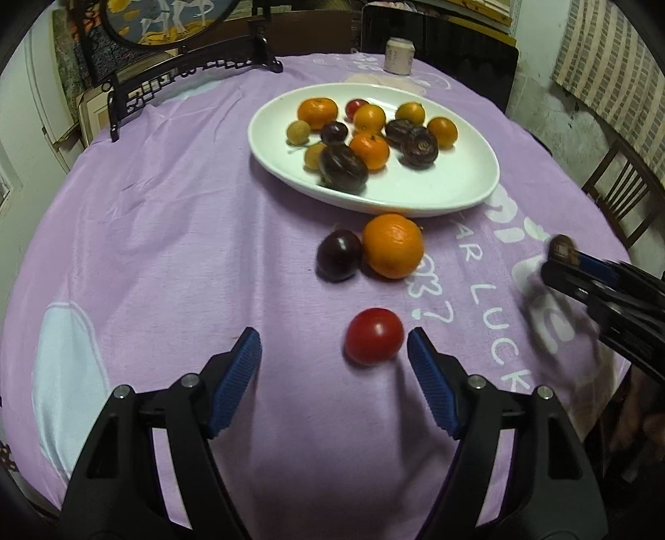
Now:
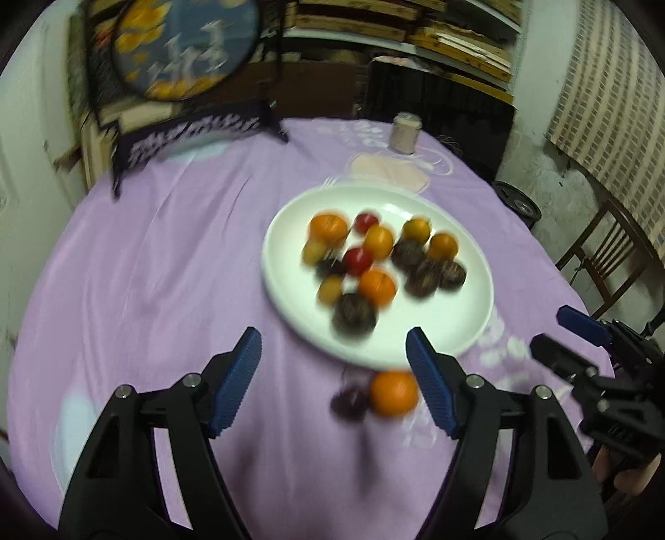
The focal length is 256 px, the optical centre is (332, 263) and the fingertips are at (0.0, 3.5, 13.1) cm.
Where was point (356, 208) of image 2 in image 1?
[347, 98]
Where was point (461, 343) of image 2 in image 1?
[467, 198]
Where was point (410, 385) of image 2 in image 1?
[409, 230]
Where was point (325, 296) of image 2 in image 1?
[312, 157]
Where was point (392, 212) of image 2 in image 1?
[385, 101]
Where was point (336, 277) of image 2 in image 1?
[324, 142]
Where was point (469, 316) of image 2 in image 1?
[474, 180]
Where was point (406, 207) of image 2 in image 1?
[399, 97]
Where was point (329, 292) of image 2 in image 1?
[316, 149]
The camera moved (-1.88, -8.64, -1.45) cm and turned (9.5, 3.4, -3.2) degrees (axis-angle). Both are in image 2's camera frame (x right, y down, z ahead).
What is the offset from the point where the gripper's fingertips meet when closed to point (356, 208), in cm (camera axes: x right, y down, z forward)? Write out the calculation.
Match in image 1: (347, 98)
Lens distortion: too large to triangulate
Depth: about 33.9 cm
Right of the camera: about 3.3 cm
Down from the camera: about -7.5 cm
From the fingertips = (right, down, depth) - fingertips = (3.3, -7.5, 33.9) - (0.0, 3.5, 13.1) = (3.3, -11.0, 20.8) cm
Between the fingers? no
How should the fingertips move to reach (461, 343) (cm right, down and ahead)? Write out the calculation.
Match in image 1: (467, 198)
Lens distortion: too large to triangulate
Depth: about 20.1 cm
Right of the camera: about 11.5 cm
Down from the camera: about 7.2 cm
From the fingertips = (right, down, depth) - fingertips = (11.5, 7.2, 20.1) - (0.0, 3.5, 13.1) = (11.5, 3.7, 7.0) cm
Between the fingers? no
